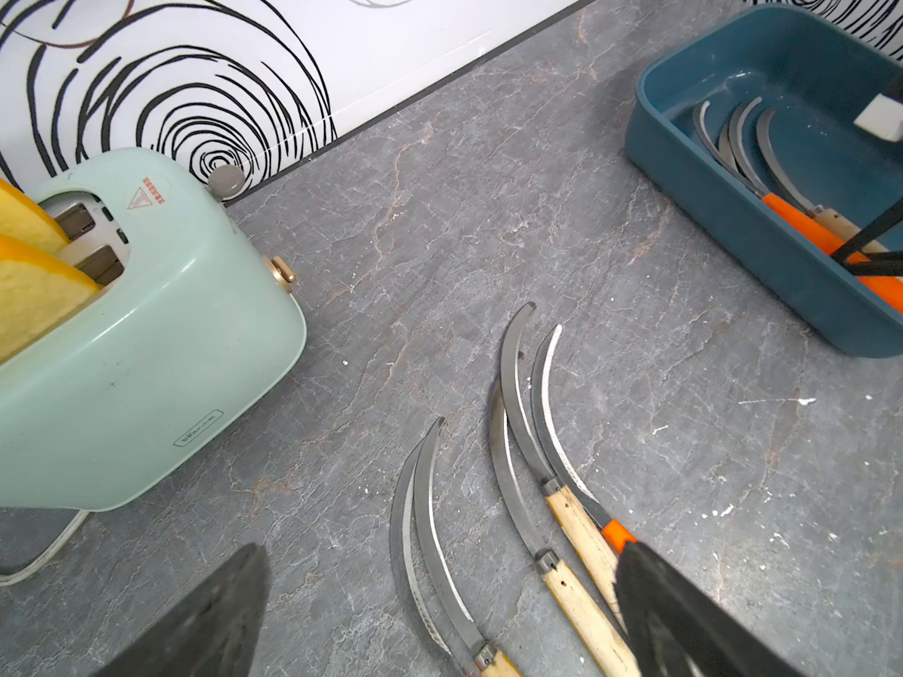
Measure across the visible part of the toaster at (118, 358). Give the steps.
Real span ≈ 22.5 cm
Edges: (39, 507), (208, 192)
Span in pixels = √((208 − 39)² + (507 − 192)²) = 357 px
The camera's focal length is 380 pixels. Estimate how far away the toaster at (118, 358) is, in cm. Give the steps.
Distance from the camera = focal length × real span / span in pixels = 380 × 22.5 / 357 = 23.9 cm
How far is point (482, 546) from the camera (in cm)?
30.3
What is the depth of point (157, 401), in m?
0.253
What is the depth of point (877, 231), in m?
0.302
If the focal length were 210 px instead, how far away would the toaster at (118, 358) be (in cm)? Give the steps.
Distance from the camera = focal length × real span / span in pixels = 210 × 22.5 / 357 = 13.2 cm
